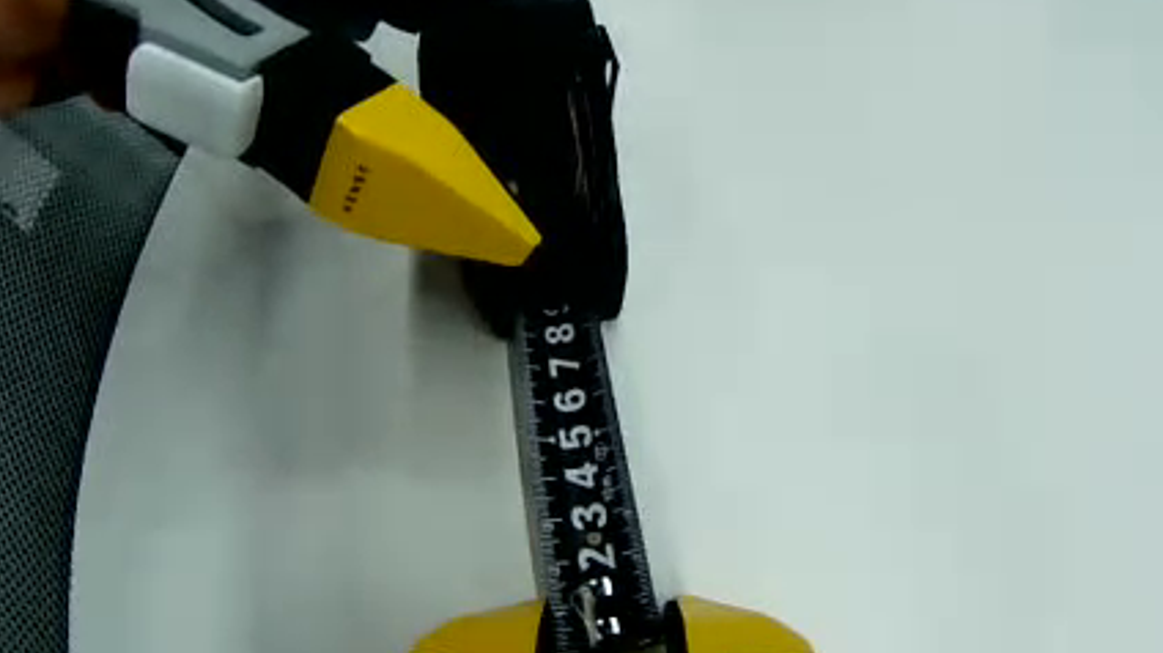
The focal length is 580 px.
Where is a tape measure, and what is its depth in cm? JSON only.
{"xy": [602, 599], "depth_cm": 11.2}
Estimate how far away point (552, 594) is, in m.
0.112
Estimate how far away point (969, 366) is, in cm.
15.2
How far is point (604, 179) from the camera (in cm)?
13.6
